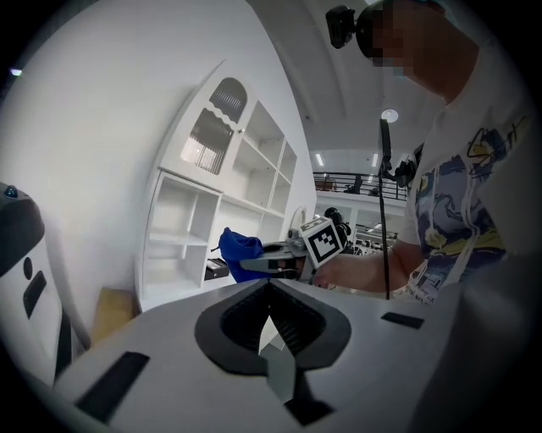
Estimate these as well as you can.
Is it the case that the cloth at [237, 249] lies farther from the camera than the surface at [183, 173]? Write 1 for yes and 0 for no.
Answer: 0
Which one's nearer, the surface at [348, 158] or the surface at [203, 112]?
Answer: The surface at [203, 112]
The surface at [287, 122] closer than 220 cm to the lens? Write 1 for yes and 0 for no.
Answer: 1
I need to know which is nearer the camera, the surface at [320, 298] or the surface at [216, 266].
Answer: The surface at [320, 298]
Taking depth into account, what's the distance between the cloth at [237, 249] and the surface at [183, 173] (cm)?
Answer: 39.1 cm
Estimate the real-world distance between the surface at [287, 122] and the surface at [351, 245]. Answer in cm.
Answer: 171.2 cm
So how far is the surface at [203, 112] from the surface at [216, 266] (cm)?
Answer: 79.4 cm
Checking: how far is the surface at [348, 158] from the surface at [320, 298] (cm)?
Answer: 586.6 cm
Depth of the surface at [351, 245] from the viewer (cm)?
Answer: 141.1 cm
